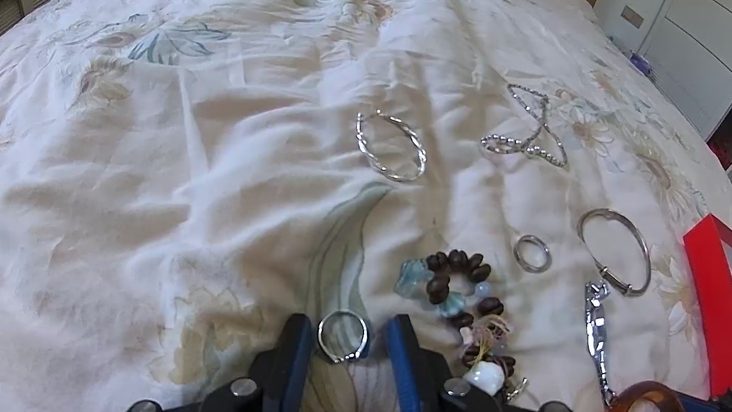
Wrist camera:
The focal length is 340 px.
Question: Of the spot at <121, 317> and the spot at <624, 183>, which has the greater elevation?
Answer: spot at <624, 183>

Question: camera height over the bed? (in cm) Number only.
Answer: 10.8

